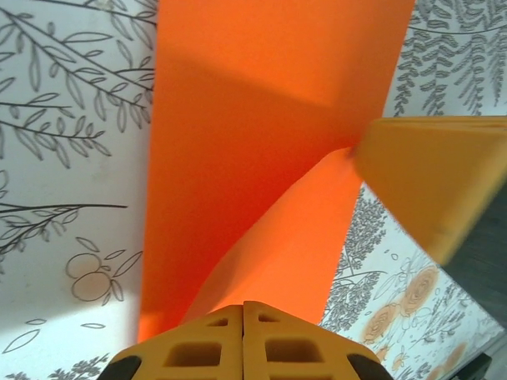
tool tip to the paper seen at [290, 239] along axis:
40 millimetres
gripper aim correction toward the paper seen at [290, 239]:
Right 19 millimetres; up 2 millimetres
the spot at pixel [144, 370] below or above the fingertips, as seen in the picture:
Below
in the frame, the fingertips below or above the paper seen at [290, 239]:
Below
